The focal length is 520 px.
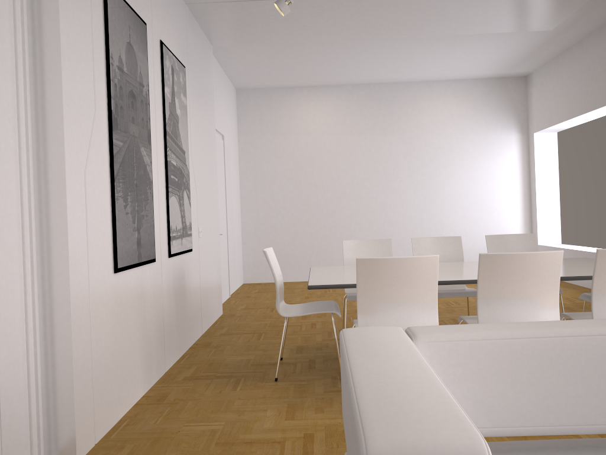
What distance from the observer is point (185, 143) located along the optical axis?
492 cm

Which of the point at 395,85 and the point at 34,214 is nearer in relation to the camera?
the point at 34,214

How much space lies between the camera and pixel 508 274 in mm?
2993

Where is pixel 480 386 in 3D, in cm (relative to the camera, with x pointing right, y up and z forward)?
(45, -43, 134)

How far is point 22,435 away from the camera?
242 cm

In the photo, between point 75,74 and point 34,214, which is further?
point 75,74

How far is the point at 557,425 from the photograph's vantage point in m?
1.32

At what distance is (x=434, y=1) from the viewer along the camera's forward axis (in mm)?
5386

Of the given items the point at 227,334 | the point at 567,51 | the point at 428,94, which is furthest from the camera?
the point at 428,94

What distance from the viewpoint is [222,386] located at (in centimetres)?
369

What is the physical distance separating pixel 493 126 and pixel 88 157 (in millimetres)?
8029

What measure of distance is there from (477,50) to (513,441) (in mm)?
7213

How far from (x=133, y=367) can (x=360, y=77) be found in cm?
683

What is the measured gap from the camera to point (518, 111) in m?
9.32

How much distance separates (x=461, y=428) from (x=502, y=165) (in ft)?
30.3

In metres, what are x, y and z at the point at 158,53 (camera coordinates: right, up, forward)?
(-1.16, 1.31, 4.22)

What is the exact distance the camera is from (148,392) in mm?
3628

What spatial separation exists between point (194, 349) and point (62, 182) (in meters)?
2.61

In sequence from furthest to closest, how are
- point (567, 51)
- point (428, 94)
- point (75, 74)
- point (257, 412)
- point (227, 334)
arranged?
point (428, 94), point (567, 51), point (227, 334), point (257, 412), point (75, 74)

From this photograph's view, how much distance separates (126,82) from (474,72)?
7.02m

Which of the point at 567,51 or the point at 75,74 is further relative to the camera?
the point at 567,51

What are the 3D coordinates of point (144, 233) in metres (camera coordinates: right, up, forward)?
(-1.11, -0.12, 3.67)

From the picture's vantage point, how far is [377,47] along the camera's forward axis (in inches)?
291
